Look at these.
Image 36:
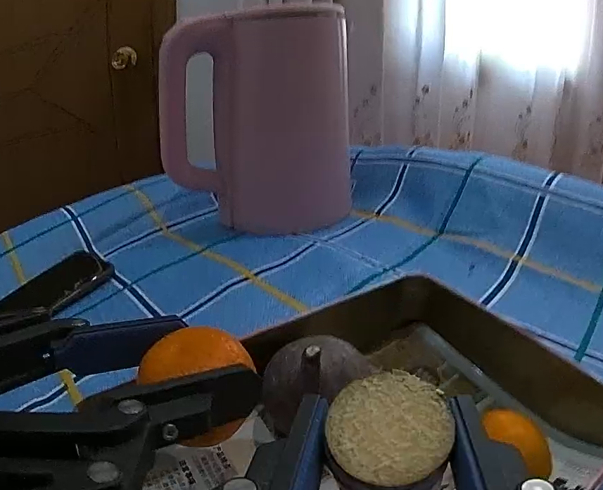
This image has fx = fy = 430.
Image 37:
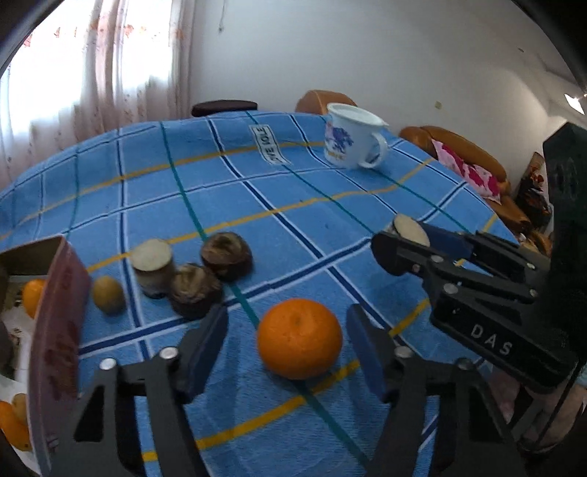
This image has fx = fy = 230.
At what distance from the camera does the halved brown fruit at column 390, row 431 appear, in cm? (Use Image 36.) 10
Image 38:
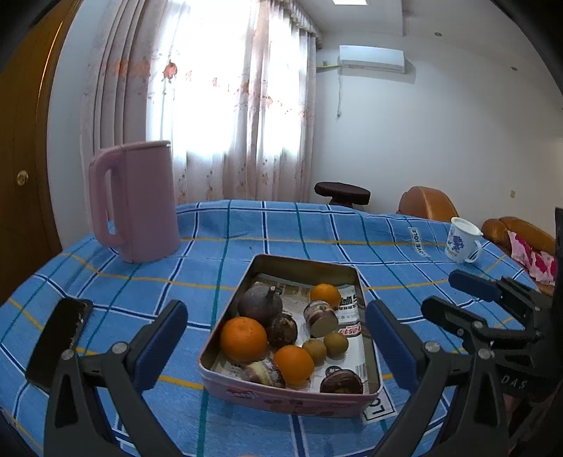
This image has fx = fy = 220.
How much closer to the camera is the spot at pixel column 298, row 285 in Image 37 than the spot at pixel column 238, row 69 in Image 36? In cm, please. 20
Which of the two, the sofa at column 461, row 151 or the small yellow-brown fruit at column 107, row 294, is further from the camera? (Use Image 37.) sofa
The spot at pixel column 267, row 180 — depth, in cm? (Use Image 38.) 182
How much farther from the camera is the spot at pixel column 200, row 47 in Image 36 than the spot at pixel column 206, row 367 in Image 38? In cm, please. 19
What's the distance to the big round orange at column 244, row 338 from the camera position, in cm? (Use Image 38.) 18
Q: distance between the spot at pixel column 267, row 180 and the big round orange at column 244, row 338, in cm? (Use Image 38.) 175
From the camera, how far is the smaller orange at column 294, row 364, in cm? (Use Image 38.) 17
